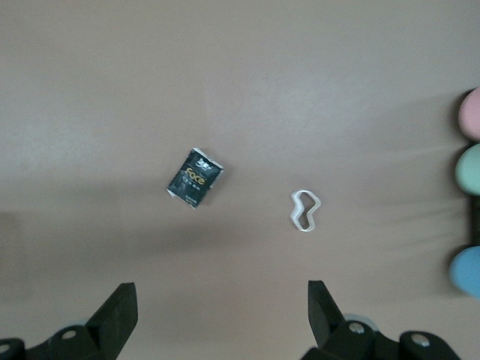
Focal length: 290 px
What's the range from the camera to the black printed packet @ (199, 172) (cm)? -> Around 43.6 centimeters.
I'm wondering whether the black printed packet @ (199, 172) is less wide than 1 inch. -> No
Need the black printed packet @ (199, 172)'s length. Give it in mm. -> Looks like 76 millimeters.
